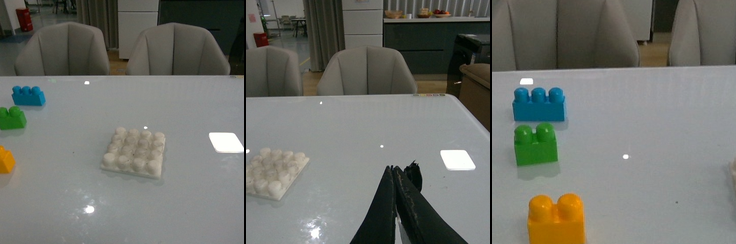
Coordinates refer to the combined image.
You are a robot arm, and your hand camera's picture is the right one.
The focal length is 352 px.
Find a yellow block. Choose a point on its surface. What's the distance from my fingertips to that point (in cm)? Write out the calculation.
Where the fingertips would meet: pixel (607, 195), depth ≈ 10.2 cm
Yellow block: pixel (556, 220), depth ≈ 38.5 cm
Ahead = object depth - fingertip depth = 38.5 - 10.2 = 28.3 cm
Right of the fingertips ≈ -3.1 cm
Down from the fingertips ≈ 8.7 cm
Distance = √(ahead² + right² + down²) = √(28.3² + (-3.1)² + 8.7²) = 29.8 cm
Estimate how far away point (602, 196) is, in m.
0.475
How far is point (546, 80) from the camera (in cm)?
83.5
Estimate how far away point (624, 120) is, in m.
0.655
